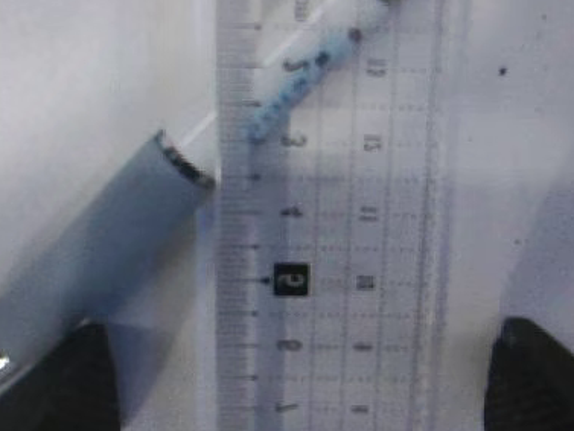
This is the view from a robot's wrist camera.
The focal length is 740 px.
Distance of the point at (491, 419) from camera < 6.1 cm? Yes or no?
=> No.
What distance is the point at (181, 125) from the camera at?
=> Around 11 cm.
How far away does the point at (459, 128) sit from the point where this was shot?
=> Around 11 cm.
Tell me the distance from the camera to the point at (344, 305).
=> Around 11 cm.
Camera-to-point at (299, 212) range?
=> Around 11 cm.
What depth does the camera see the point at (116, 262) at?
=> Around 11 cm.
